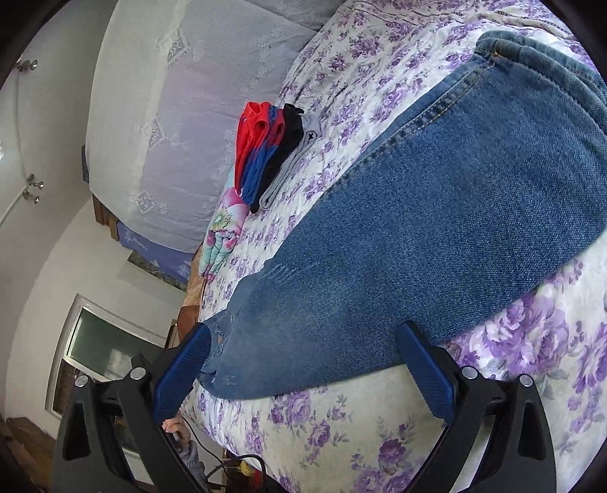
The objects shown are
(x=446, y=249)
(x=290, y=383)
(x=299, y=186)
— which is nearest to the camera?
(x=446, y=249)

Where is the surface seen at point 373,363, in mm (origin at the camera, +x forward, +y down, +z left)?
(114, 57, -37)

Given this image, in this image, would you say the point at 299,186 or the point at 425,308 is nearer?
the point at 425,308

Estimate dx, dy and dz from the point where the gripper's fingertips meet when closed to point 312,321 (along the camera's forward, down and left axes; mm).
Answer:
(29, 7, -4)

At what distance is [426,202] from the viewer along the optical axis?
97 millimetres

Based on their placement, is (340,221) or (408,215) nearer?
(408,215)

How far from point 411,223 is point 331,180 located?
0.21m

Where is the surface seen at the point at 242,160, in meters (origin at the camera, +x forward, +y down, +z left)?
(0.513, -0.235, 0.150)

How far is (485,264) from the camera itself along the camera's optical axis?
72 mm

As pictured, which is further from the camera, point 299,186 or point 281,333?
point 299,186

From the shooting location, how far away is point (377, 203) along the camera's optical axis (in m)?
0.12

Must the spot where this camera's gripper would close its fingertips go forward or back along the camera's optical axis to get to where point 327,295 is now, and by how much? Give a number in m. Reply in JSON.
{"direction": "forward", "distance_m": 0.021}

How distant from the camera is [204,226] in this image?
50.37 inches

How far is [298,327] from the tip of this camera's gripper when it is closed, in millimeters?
40

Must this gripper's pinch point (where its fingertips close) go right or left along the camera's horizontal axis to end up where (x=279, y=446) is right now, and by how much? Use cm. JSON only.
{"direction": "left", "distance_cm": 2.3}

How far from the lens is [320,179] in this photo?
339 millimetres

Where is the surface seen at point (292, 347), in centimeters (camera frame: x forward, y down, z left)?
(17.3, 6.9, 1.0)

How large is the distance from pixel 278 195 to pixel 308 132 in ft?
0.55

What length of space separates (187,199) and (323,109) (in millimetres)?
893

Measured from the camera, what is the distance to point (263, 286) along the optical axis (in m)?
0.18

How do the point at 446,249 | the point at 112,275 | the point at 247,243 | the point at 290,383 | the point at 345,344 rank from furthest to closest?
the point at 112,275 → the point at 247,243 → the point at 290,383 → the point at 345,344 → the point at 446,249

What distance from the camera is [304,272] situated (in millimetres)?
153

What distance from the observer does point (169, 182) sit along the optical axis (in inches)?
40.26

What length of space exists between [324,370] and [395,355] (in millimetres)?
57

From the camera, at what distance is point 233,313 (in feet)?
1.12

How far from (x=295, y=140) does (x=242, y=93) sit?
1.509ft

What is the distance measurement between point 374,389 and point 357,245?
0.08m
